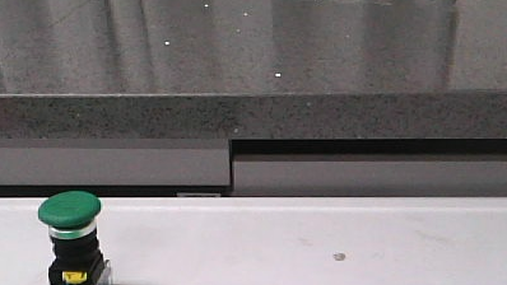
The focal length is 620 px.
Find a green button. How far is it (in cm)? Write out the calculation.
Pixel: (73, 209)
Edge pixels: (38, 209), (99, 209)
Apparent size = 99 − 38 = 61 px
Physical size ≈ 3.7 cm
Distance = focal length × physical size ÷ apparent size = 620 × 3.7 ÷ 61 = 37.6 cm
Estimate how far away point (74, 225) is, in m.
0.377
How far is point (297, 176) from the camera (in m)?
0.540
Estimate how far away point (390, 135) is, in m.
0.496
